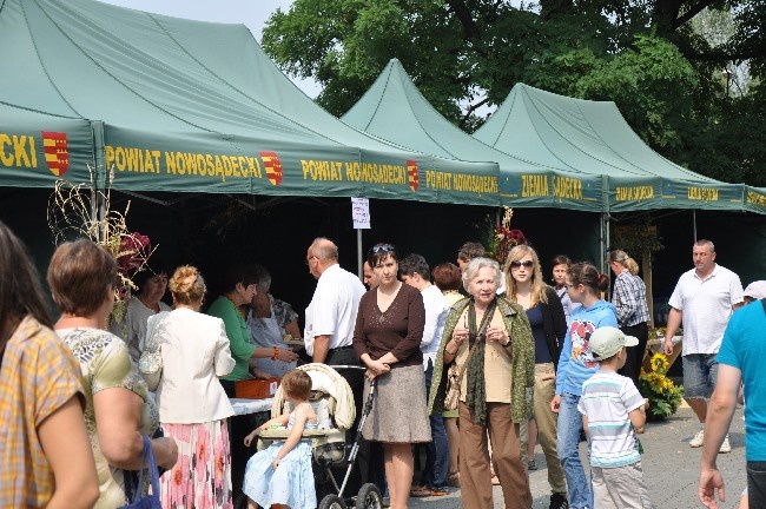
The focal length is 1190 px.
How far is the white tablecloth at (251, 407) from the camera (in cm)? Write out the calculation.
Opposite edges: (231, 406), (271, 406)
Physical size ≈ 27.8 cm
Apparent size = 271 - 231 = 40 px
Distance = focal length · physical size / apparent size = 1190 · 27.8 / 40 = 827.0 cm
